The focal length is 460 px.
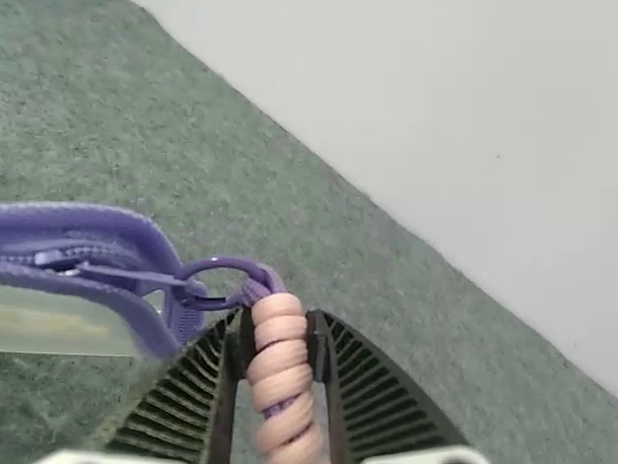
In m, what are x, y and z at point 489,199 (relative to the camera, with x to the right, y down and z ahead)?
(0.201, -0.036, 0.507)

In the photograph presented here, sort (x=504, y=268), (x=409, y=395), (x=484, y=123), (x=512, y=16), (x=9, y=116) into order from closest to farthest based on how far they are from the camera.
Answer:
(x=409, y=395) → (x=9, y=116) → (x=512, y=16) → (x=484, y=123) → (x=504, y=268)

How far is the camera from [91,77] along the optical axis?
436 mm

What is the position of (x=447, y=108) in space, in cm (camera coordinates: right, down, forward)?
(14.5, -13.0, 47.9)

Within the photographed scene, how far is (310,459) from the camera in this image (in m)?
0.102

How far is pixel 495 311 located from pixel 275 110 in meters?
0.364

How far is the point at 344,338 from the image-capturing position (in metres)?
0.114

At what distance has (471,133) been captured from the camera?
0.482 m

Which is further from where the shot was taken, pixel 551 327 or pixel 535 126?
pixel 551 327

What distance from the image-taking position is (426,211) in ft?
1.796

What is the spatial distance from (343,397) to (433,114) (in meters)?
0.443

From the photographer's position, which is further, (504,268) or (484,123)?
(504,268)

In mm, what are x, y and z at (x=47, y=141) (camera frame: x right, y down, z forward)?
(-200, -69, 356)

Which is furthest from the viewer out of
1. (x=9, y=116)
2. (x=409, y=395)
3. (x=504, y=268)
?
(x=504, y=268)

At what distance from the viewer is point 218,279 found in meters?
0.363

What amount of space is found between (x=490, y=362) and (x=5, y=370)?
0.432m

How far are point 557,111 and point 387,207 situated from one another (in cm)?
20.8

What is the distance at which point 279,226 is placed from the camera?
1.456ft

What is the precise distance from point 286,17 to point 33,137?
28.9 centimetres

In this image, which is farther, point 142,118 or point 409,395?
point 142,118

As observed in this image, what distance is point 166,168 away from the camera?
413 mm

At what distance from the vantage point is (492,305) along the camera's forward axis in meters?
0.560

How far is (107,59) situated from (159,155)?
133mm
